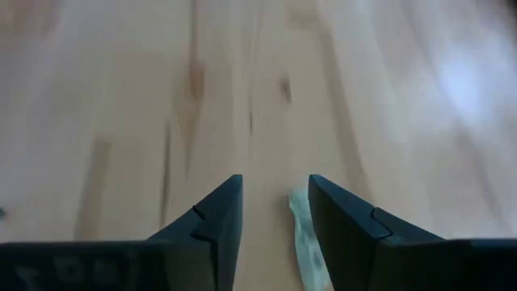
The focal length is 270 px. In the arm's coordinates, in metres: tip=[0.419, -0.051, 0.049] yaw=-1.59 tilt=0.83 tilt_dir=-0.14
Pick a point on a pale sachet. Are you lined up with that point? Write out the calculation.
Pale sachet: at (307, 242)
Going straight down, the gripper lands at: (261, 217)
Offset right in the picture ≈ 0.027 m
Offset up in the picture ≈ -0.013 m
Picture right, in the arm's axes = (cos(yaw), sin(yaw)) = (cos(-1.59), sin(-1.59)) = (-0.019, -1.000)
Picture up, in the arm's axes = (-sin(yaw), cos(yaw)) = (1.000, -0.019)
Move = offset right × picture right + offset up × picture up = 0.027 × (-0.019, -1.000) + (-0.013) × (1.000, -0.019) = (-0.014, -0.027) m
Goal = tip + move = (0.419, -0.051) + (-0.014, -0.027) = (0.405, -0.078) m
Distance to move = √((-0.014)² + (-0.027)²) = 0.030 m
Lined up (within 0.02 m)? 0.030 ≥ 0.02, so no
